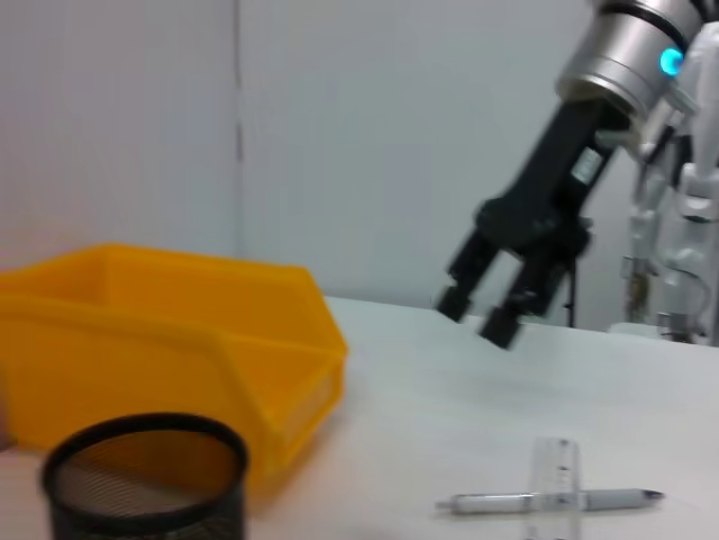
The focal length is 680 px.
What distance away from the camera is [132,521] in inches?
9.81

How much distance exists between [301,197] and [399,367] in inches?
11.12

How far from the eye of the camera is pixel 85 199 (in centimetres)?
56.1

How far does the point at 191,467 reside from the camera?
329mm

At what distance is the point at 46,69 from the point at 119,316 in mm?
210

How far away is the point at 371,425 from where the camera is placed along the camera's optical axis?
1.776 feet

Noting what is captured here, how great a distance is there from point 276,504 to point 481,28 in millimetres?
544

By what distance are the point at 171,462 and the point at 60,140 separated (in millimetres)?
305

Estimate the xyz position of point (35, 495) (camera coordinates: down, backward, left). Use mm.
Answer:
(140, -436, 199)

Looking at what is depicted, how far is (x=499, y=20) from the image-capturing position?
736 mm

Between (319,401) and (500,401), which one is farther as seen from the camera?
(500,401)

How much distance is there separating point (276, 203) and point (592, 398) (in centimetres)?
43.7

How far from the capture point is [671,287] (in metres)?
1.845

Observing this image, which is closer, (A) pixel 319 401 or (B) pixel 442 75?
(A) pixel 319 401

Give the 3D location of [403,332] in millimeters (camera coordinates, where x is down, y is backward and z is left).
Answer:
(65, -745, -57)

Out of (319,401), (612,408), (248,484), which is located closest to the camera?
(248,484)

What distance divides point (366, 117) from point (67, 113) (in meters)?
0.359

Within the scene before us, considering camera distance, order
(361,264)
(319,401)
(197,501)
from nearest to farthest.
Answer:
(197,501)
(319,401)
(361,264)

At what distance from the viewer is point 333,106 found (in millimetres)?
801

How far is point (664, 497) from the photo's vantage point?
0.460 metres

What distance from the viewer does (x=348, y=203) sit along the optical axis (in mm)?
828

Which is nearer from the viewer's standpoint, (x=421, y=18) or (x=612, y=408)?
(x=612, y=408)

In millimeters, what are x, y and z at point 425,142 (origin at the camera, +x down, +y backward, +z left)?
(-151, -788, -85)
